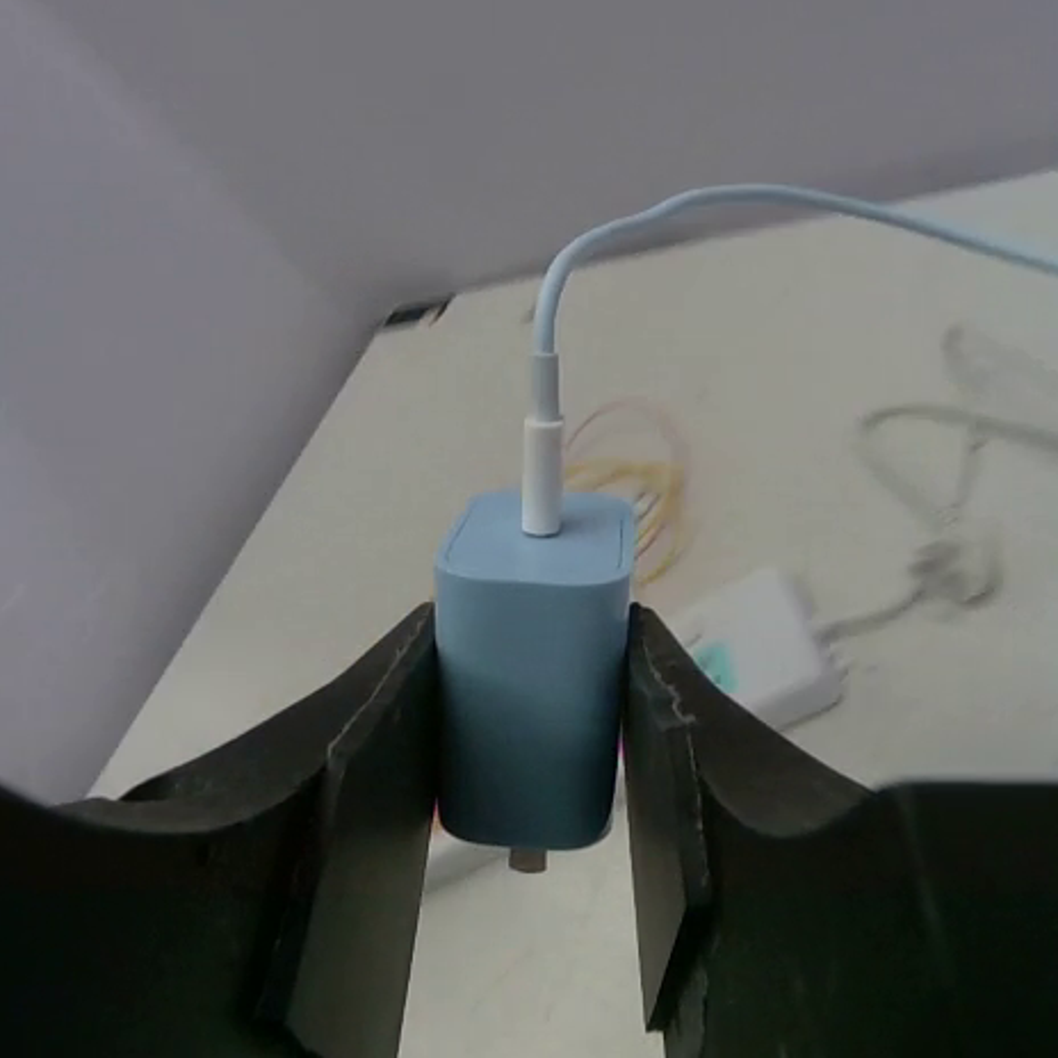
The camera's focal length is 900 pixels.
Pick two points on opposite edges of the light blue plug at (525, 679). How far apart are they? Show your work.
Actual span ≈ 4.6 cm
Endpoints: (514, 848), (536, 538)
Span in pixels = √((536 − 514)² + (848 − 538)²) = 311 px
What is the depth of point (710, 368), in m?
0.649
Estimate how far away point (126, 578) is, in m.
0.891
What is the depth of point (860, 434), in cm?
53.3
